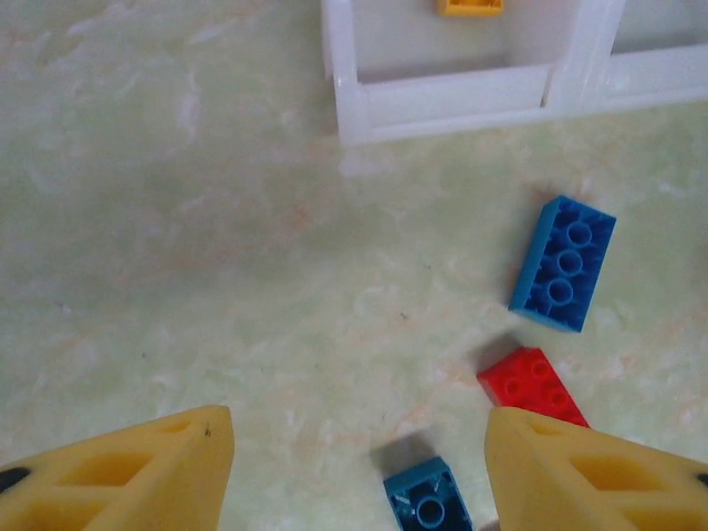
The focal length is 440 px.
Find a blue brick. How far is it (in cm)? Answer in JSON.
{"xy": [559, 276], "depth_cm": 22.2}
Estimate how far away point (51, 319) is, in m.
0.22
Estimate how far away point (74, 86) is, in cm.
24.4
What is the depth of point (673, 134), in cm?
25.8
